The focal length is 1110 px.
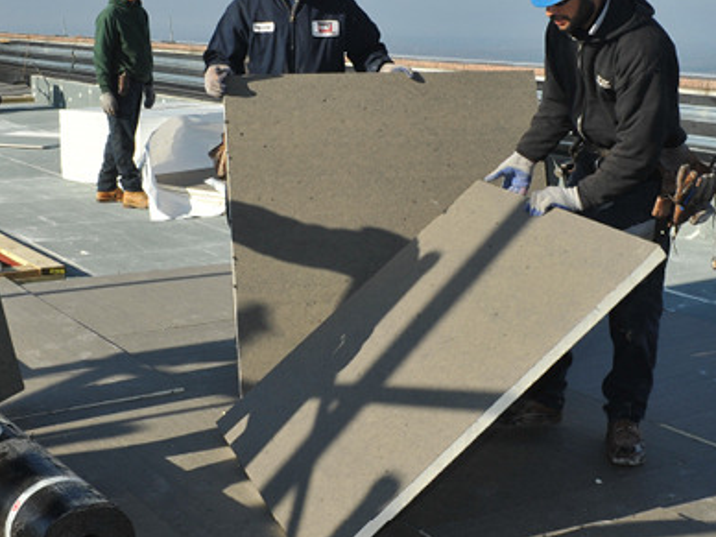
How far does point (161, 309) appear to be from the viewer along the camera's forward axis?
21.6 ft

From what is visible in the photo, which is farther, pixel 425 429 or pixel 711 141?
pixel 711 141

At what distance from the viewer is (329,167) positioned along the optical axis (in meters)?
5.05

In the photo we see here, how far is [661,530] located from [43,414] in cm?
264

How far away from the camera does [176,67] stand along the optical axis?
17.1 m

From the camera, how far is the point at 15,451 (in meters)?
3.66

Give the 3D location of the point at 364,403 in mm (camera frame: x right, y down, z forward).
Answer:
(24, 459, 3820)

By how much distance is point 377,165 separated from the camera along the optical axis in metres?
5.10

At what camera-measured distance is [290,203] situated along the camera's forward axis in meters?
5.03

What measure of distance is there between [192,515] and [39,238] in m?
5.59

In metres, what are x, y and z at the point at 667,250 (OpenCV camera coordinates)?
(1.22, -0.07, 4.33)

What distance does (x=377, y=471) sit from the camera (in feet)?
11.4

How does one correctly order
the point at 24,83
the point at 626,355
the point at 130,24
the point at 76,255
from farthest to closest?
the point at 24,83 > the point at 130,24 > the point at 76,255 > the point at 626,355

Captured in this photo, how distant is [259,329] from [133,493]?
1.19m

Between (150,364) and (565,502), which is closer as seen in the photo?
(565,502)

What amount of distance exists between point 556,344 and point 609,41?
4.25 feet

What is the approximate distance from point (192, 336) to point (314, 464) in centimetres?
238

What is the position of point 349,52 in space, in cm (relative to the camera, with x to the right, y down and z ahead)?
(-4, -110, 561)

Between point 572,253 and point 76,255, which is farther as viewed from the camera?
point 76,255

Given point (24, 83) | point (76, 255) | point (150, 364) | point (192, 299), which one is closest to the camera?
point (150, 364)

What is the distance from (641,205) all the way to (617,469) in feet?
3.32

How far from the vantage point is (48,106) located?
2087cm

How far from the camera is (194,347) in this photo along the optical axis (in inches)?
229
